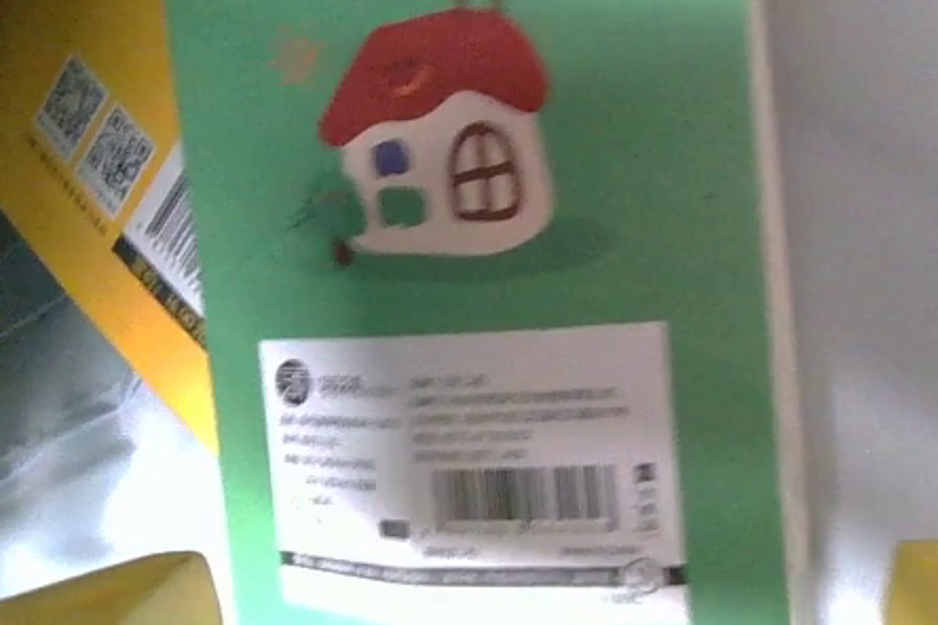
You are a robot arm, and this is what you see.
Could you estimate how far the yellow packet seen at (72, 167) is from the fingertips of the gripper in cm?
=> Estimated at 13.0 cm.
Tool tip moves 8 cm along its heading. Still short of the flat green card seen at (495, 41) afterwards? Reply YES or NO.
=> NO.
For alignment with the flat green card seen at (495, 41), what lateral step should the arm take in cm?
=> 0.7 cm to the left, roughly.
What is the up/down distance the TCP must travel in the tool frame to align with the flat green card seen at (495, 41) in cm?
=> Looks like 5.3 cm up.
